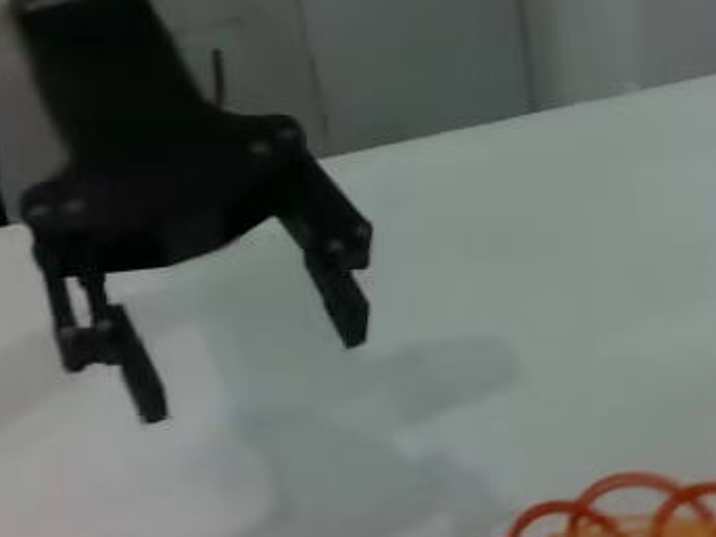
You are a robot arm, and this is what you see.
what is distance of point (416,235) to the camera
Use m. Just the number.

0.67

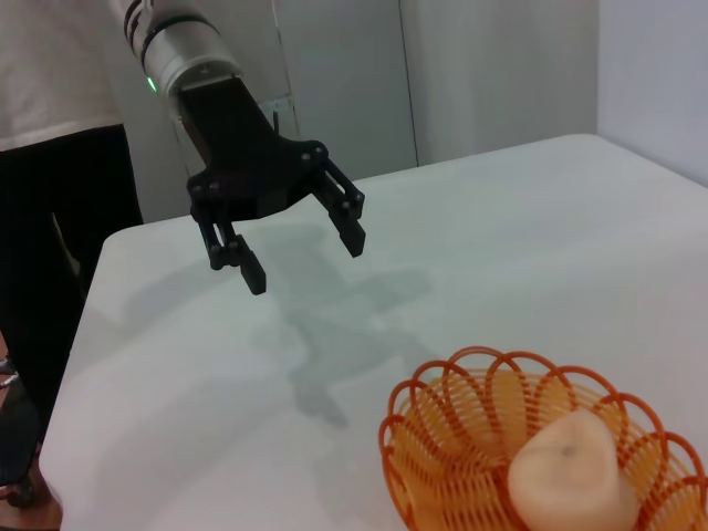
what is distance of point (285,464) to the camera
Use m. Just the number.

0.40

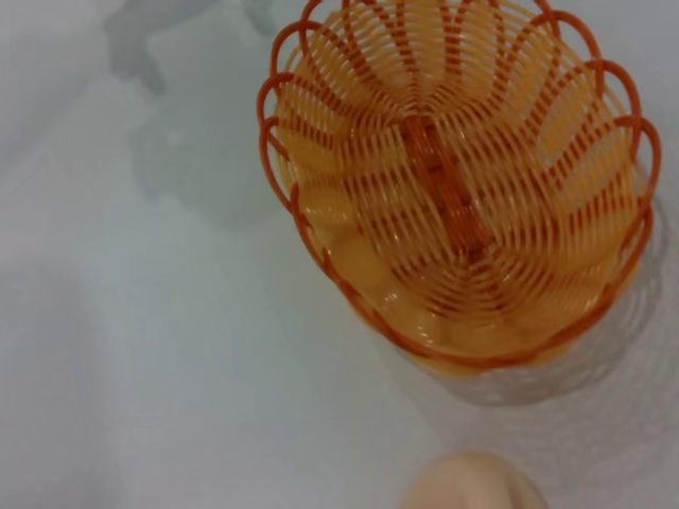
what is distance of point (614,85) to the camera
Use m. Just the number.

0.28

